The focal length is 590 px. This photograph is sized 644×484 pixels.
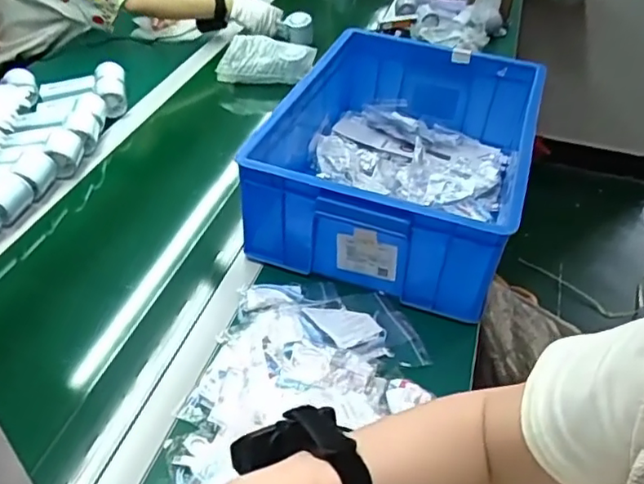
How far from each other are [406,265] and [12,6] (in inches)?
42.29

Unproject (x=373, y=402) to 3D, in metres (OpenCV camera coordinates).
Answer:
(0.056, 0.174, 0.643)

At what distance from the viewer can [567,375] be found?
1.025 feet

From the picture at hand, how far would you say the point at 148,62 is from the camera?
139.4cm

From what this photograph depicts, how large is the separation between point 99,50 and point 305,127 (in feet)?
2.226

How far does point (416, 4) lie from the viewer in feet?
4.582

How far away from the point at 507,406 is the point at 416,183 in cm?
54.1

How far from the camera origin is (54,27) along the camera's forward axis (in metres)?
1.287

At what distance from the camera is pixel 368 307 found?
75.3cm

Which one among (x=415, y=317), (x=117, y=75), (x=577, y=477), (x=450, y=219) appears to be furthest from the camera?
(x=117, y=75)

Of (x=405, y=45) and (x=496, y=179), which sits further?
(x=405, y=45)

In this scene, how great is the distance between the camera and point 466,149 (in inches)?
39.44

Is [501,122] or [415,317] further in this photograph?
[501,122]

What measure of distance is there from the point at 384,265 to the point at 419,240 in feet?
0.249

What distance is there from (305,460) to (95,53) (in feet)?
4.154

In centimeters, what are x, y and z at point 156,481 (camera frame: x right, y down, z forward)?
(-16.0, 23.1, 57.2)

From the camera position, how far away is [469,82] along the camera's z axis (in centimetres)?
97.8

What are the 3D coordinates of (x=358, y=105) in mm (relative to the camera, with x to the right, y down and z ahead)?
(66, -244, 1062)

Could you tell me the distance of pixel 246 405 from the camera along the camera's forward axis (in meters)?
0.619

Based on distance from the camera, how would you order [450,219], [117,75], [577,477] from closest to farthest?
[577,477]
[450,219]
[117,75]

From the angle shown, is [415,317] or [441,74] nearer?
[415,317]

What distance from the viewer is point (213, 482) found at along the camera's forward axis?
0.547 m

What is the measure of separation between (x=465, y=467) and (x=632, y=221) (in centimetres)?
192.0
